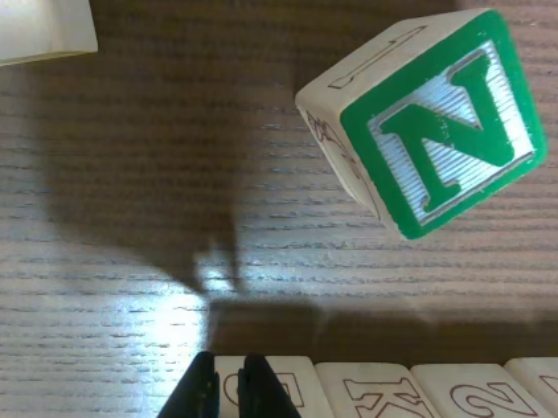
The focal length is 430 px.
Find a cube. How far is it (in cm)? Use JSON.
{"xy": [421, 114], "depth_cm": 7.0}
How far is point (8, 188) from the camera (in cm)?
9.8
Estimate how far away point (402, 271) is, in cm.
11.5
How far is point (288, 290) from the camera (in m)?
0.114
